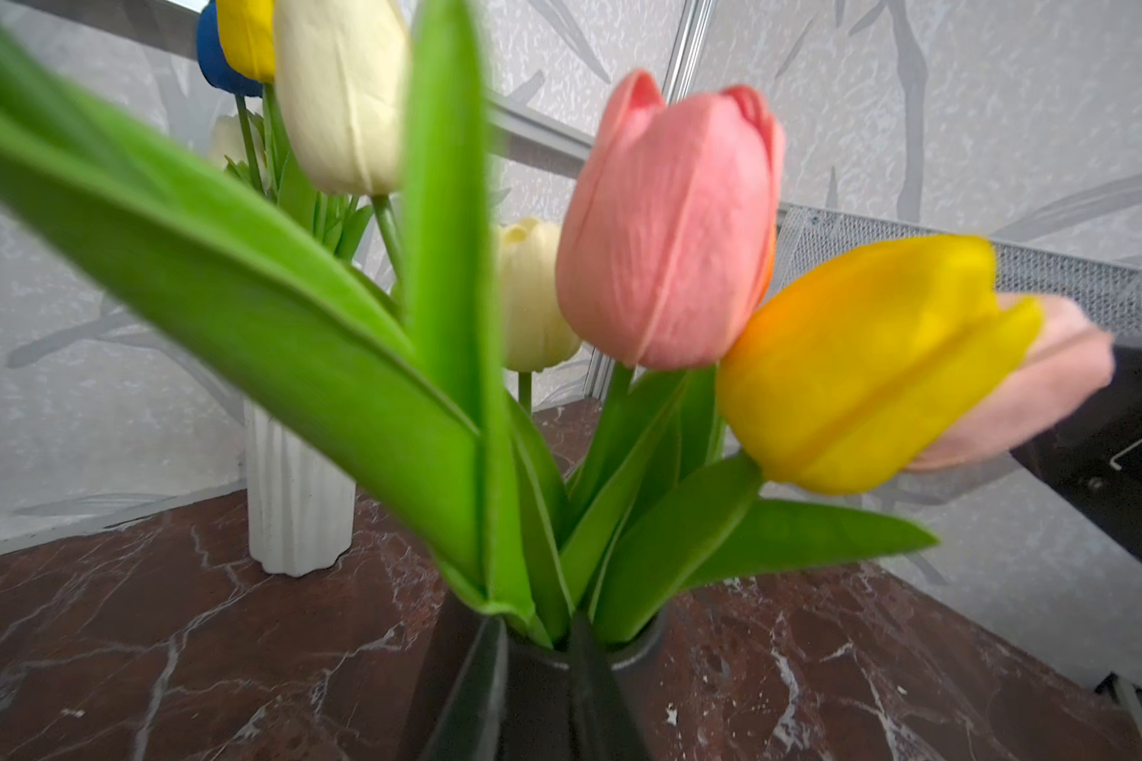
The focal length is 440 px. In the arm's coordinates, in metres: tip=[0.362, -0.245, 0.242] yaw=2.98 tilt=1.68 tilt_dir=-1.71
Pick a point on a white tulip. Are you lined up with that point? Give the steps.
White tulip: at (342, 41)
Spot straight below the gripper: (534, 641)
Offset right in the picture ≈ -0.061 m
Offset up in the picture ≈ 0.038 m
Picture right, in the arm's axes = (cos(yaw), sin(yaw)) = (cos(2.98), sin(2.98)) = (-0.987, 0.161)
Picture up, in the arm's axes = (-sin(yaw), cos(yaw)) = (-0.161, -0.987)
Move = offset right × picture right + offset up × picture up = -0.061 × (-0.987, 0.161) + 0.038 × (-0.161, -0.987) = (0.054, -0.047) m
New position = tip + move = (0.362, -0.245) + (0.054, -0.047) = (0.416, -0.292) m
Length of the move = √(0.054² + (-0.047)²) = 0.072 m
Lined up (within 0.02 m)? 0.072 ≥ 0.02, so no
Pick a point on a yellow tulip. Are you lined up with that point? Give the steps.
Yellow tulip: at (875, 350)
Spot straight below the gripper: (534, 641)
Offset right in the picture ≈ 0.034 m
Offset up in the picture ≈ -0.012 m, ignoring height (the point only appears above the landing spot because of the viewpoint)
Picture right, in the arm's axes = (cos(yaw), sin(yaw)) = (cos(2.98), sin(2.98)) = (-0.987, 0.161)
Picture up, in the arm's axes = (-sin(yaw), cos(yaw)) = (-0.161, -0.987)
Move = offset right × picture right + offset up × picture up = 0.034 × (-0.987, 0.161) + (-0.012) × (-0.161, -0.987) = (-0.032, 0.017) m
New position = tip + move = (0.362, -0.245) + (-0.032, 0.017) = (0.330, -0.228) m
Length of the move = √((-0.032)² + 0.017²) = 0.036 m
Lined up (within 0.02 m)? 0.036 ≥ 0.02, so no
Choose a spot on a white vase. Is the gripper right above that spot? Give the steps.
White vase: at (299, 494)
Spot straight below the gripper: (534, 641)
Offset right in the picture ≈ -0.155 m
Offset up in the picture ≈ 0.221 m
Picture right, in the arm's axes = (cos(yaw), sin(yaw)) = (cos(2.98), sin(2.98)) = (-0.987, 0.161)
Picture up, in the arm's axes = (-sin(yaw), cos(yaw)) = (-0.161, -0.987)
Move = offset right × picture right + offset up × picture up = -0.155 × (-0.987, 0.161) + 0.221 × (-0.161, -0.987) = (0.117, -0.243) m
New position = tip + move = (0.362, -0.245) + (0.117, -0.243) = (0.479, -0.488) m
Length of the move = √(0.117² + (-0.243)²) = 0.270 m
Lined up (within 0.02 m)? 0.270 ≥ 0.02, so no
